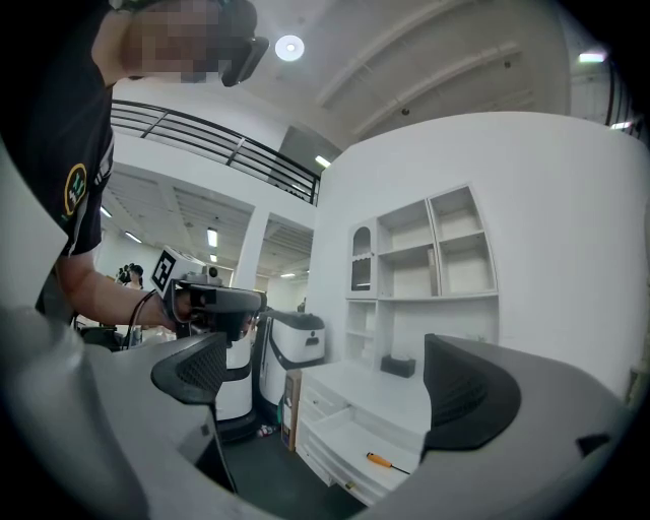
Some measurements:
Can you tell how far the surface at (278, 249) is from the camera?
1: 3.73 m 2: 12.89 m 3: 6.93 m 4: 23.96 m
1
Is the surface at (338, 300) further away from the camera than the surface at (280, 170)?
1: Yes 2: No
2
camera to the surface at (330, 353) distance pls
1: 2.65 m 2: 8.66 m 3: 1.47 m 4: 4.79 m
3
